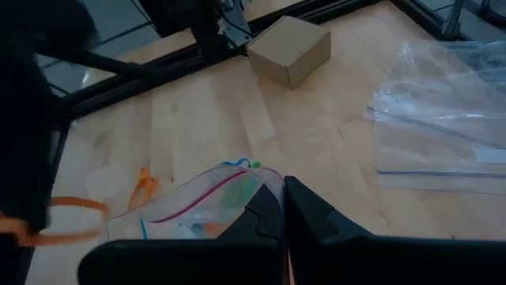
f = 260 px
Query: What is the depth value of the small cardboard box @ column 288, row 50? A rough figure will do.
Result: Roughly 42 centimeters.
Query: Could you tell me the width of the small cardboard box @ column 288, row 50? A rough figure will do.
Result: Roughly 12 centimeters.
